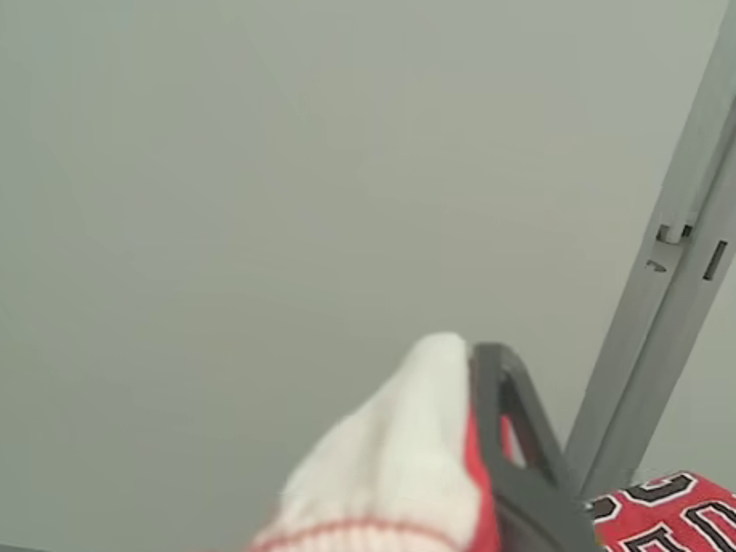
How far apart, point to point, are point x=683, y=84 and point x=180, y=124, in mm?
377 millimeters
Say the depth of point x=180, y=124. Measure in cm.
59.2 centimeters
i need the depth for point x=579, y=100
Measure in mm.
585 millimeters
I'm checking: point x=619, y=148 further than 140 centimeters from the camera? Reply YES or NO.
NO
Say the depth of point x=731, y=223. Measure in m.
0.617 meters
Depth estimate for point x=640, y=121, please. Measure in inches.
23.2 inches
